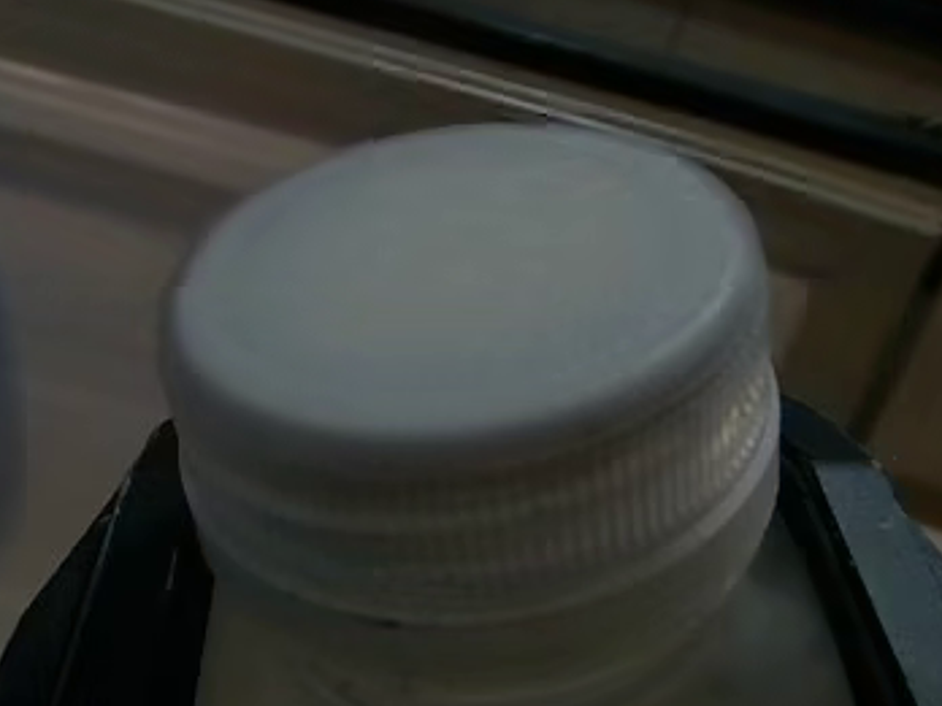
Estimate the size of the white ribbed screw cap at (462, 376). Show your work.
Physical span ≈ 3.8 cm
Opposite edges: (171, 403), (766, 348)
Span in pixels = √((766 − 171)² + (403 − 348)²) = 598 px
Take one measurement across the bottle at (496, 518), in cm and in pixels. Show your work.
Physical span ≈ 3.7 cm
Opposite edges: (200, 535), (773, 503)
Span in pixels = √((773 − 200)² + (535 − 503)²) = 574 px
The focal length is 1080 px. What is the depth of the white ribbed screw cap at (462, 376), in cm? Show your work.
Distance from the camera = focal length × physical span / span in pixels = 1080 × 3.8 / 598 = 6.9 cm
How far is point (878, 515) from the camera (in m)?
0.072
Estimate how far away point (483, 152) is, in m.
0.081
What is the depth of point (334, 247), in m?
0.073
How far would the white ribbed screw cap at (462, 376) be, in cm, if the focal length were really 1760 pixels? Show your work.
Distance from the camera = focal length × physical span / span in pixels = 1760 × 3.8 / 598 = 11.2 cm
